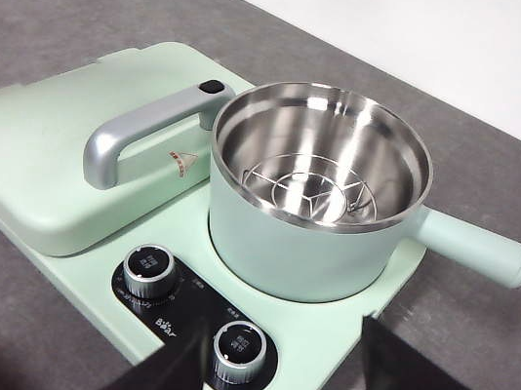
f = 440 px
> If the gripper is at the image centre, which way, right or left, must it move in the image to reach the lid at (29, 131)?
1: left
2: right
1
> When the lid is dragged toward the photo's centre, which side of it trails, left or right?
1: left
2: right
1
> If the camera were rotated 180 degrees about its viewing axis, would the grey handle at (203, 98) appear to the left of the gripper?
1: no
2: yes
1
